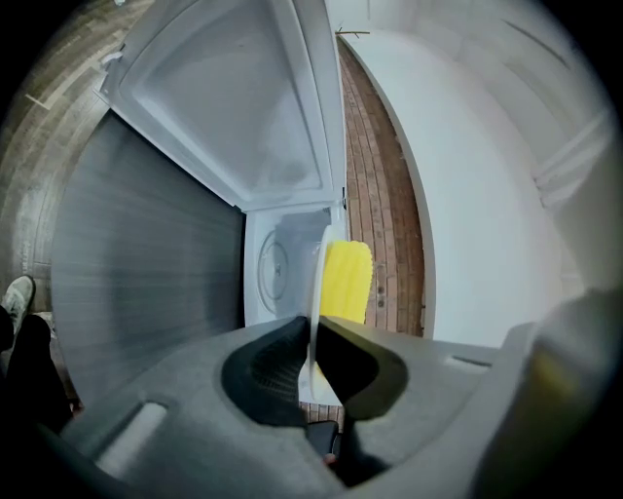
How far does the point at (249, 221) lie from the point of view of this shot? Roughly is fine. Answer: approx. 335 mm
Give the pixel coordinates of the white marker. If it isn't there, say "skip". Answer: skip
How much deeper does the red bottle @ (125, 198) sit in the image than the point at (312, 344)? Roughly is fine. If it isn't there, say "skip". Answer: skip
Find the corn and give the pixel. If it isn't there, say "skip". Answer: (346, 281)
